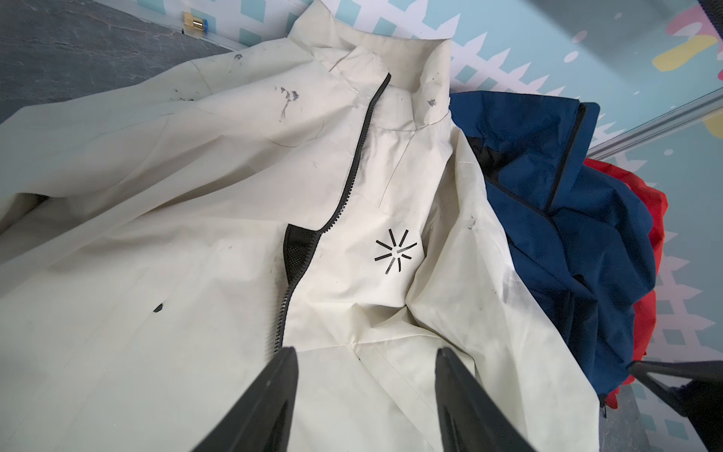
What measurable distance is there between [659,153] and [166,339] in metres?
1.023

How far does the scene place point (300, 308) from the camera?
0.928 ft

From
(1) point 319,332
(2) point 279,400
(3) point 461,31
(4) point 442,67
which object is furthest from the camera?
(3) point 461,31

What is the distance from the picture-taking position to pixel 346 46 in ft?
1.166

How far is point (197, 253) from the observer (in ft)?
0.719

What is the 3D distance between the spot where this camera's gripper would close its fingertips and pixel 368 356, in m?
0.235

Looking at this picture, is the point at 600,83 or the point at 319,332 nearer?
the point at 319,332

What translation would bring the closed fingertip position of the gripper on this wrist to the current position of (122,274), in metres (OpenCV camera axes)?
(-0.171, -0.014, 0.083)

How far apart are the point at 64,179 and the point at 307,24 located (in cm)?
29.1

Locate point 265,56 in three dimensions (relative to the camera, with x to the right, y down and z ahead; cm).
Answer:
(-11.1, -17.1, 28.3)

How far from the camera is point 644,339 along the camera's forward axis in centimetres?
44.3

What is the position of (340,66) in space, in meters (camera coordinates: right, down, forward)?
(-0.029, -0.174, 0.308)

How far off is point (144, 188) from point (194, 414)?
0.586 ft

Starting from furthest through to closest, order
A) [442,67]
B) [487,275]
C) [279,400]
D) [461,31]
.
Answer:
[461,31]
[442,67]
[487,275]
[279,400]

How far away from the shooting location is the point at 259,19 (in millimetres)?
362

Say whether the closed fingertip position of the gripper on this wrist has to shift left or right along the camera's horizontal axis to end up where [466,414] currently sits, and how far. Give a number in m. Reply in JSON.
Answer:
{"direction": "right", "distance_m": 0.027}

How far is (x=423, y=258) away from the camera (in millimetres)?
316

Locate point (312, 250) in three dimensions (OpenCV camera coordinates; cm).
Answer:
(-5.4, 3.0, 26.1)

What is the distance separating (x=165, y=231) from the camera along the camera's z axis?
0.196m

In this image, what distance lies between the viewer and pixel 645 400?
0.596 metres

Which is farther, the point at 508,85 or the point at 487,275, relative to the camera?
the point at 508,85

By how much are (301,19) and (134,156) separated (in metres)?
0.260

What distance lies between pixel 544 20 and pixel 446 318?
45.0 centimetres

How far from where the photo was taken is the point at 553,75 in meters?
0.488

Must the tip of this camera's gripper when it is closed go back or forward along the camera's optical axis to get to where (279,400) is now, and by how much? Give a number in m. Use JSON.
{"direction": "back", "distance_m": 0.021}

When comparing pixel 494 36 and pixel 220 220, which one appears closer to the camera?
pixel 220 220

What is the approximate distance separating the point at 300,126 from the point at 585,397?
1.212 ft
